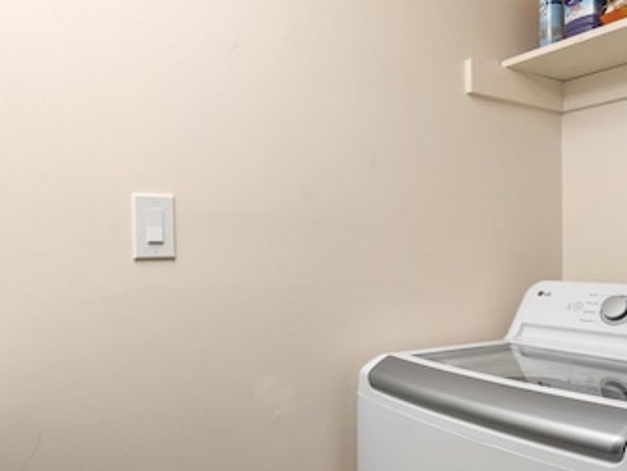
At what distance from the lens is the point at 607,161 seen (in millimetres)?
1618

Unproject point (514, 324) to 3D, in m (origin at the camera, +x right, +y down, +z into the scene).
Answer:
(0.53, 0.24, 1.52)

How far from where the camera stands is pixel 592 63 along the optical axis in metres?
1.55

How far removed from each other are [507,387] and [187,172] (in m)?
0.70

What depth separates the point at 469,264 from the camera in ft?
4.97

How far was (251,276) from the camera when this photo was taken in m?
1.20

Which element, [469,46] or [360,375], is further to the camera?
[469,46]

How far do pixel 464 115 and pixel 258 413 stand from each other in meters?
0.89

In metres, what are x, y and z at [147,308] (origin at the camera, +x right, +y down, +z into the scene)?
(-0.31, 0.14, 1.10)

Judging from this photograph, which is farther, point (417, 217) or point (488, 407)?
point (417, 217)

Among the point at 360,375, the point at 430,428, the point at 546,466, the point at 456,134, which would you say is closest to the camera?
the point at 546,466

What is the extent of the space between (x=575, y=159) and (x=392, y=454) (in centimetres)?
106

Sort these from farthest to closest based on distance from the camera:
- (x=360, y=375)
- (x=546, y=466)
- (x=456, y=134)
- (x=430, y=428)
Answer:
(x=456, y=134), (x=360, y=375), (x=430, y=428), (x=546, y=466)

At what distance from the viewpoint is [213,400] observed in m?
1.16

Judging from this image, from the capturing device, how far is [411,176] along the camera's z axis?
1.42 m

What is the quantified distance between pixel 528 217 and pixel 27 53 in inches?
50.1

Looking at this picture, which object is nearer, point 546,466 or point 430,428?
point 546,466

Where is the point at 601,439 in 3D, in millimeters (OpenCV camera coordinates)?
(388, 275, 766)

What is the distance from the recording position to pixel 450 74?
59.0 inches

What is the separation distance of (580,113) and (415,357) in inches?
37.0

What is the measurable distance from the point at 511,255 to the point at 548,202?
229 mm

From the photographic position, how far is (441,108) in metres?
1.48

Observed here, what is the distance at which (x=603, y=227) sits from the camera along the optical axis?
163 cm
